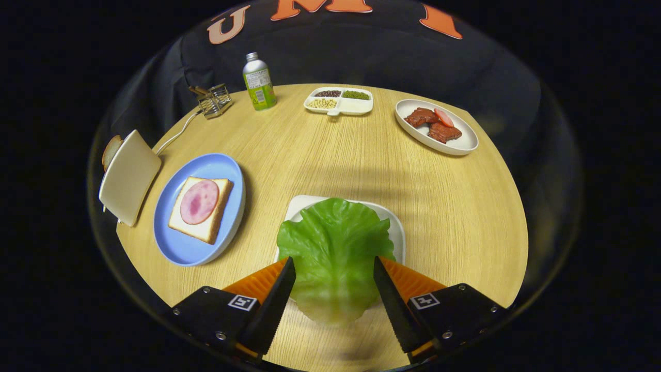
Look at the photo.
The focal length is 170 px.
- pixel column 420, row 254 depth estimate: 17.2 cm
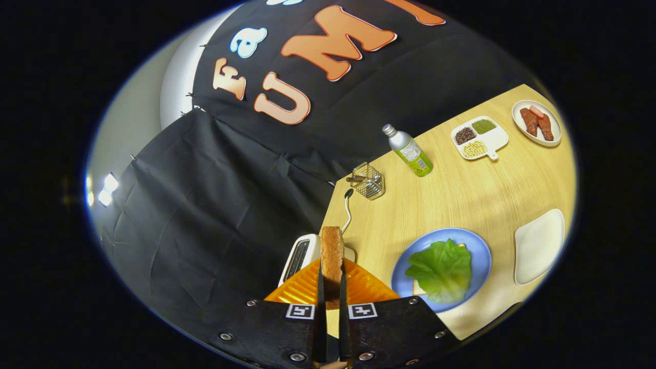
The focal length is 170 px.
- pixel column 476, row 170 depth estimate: 28.6 cm
